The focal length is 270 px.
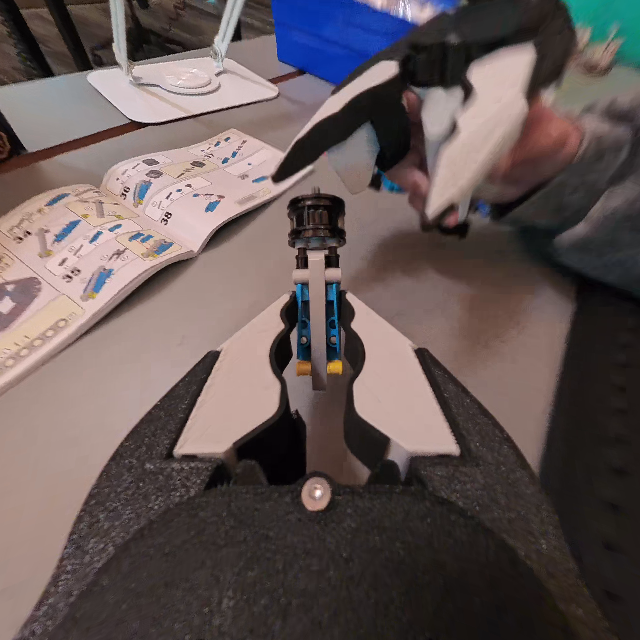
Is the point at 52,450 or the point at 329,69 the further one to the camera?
the point at 329,69

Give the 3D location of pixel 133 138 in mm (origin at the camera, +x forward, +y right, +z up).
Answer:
(309, -214, 209)

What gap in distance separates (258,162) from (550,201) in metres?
0.284

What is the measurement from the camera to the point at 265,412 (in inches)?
2.81

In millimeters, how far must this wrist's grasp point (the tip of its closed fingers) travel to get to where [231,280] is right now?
101

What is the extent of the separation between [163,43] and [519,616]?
115.64 inches

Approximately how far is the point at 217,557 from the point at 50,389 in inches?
7.29

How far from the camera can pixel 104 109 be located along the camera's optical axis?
1.096ft

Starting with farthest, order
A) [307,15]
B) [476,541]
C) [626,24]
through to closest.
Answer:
[626,24] → [307,15] → [476,541]

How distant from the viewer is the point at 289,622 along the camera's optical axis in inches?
1.48

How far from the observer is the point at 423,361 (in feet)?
0.292

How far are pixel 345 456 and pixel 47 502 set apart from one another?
0.154 meters

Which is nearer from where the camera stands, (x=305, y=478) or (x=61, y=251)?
(x=305, y=478)

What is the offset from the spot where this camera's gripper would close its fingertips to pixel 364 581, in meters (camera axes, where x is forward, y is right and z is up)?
(-0.111, 0.007, -0.055)

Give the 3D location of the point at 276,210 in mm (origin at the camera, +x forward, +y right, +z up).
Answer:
(273, -44, 111)

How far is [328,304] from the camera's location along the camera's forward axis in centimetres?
14.0

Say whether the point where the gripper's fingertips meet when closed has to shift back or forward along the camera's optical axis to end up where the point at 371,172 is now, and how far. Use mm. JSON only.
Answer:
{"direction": "forward", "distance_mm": 38}

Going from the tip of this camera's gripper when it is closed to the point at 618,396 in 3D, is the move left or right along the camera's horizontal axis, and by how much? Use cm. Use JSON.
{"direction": "right", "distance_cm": 20.6}

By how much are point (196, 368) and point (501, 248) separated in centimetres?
32.1

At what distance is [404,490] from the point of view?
5.2 centimetres

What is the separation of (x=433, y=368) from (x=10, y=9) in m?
2.003

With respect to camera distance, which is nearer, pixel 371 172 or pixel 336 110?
pixel 336 110

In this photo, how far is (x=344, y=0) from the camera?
37.2 cm

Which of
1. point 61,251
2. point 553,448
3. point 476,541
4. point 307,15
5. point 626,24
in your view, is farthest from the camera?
point 626,24

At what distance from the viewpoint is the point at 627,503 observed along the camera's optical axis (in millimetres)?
149

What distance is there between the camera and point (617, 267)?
222 millimetres

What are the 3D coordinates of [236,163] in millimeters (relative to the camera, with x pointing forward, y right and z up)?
(302, -94, 176)
